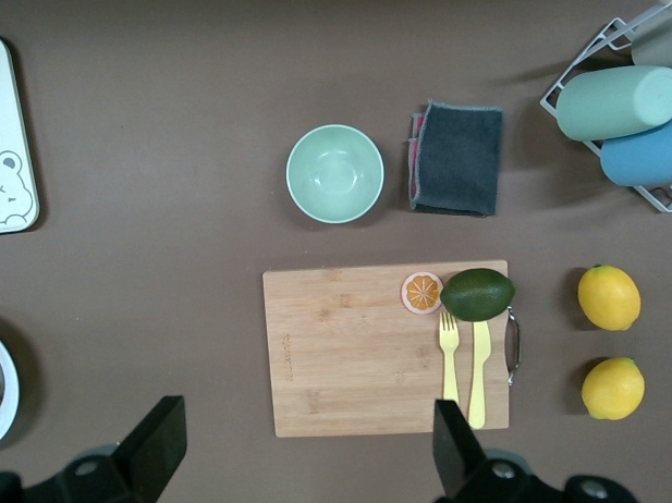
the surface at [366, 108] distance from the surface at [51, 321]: 54 cm
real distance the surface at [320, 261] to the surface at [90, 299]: 34 cm
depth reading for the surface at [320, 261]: 58 cm
